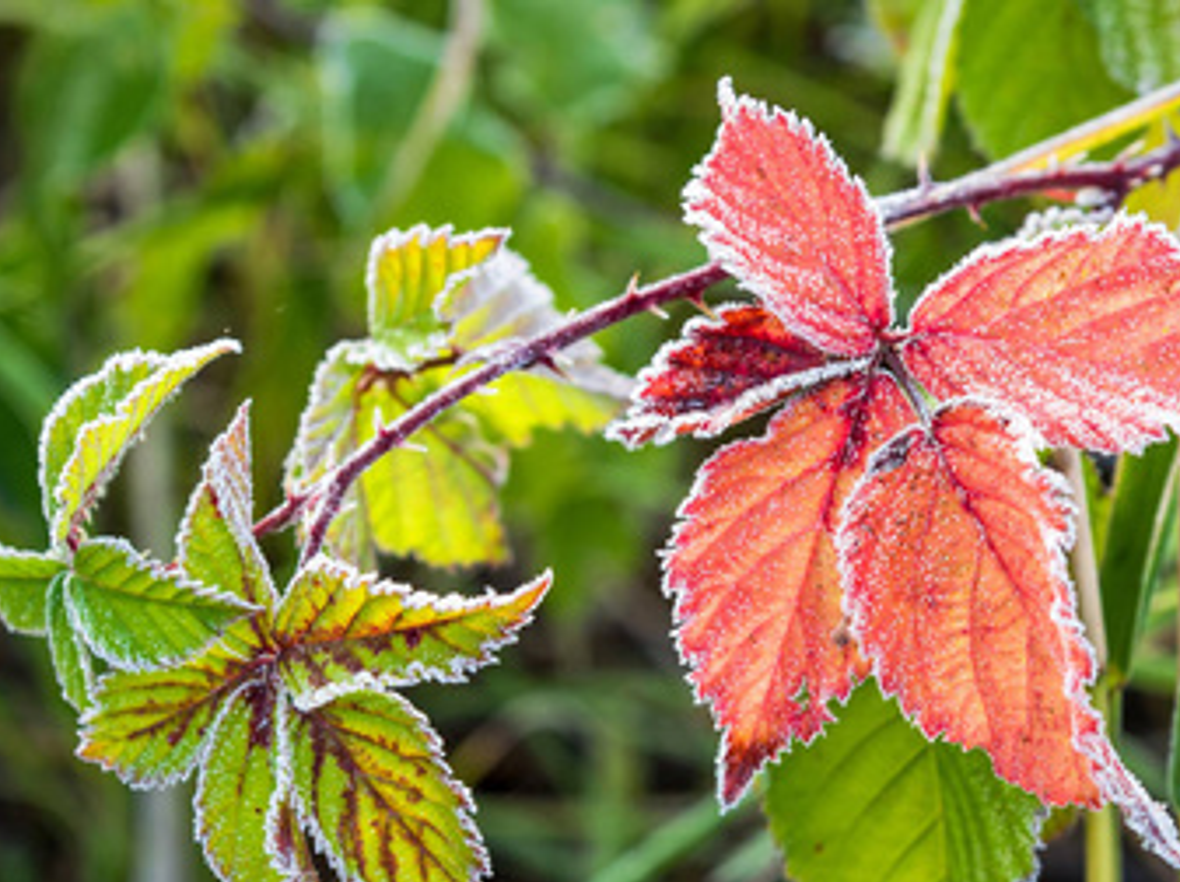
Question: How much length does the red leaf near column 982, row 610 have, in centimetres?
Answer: 5.8 cm

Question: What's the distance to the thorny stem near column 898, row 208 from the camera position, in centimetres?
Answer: 33.7 cm

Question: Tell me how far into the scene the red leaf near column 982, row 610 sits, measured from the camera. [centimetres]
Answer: 30.2 cm

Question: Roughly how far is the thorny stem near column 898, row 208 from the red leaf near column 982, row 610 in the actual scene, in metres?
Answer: 0.062 m

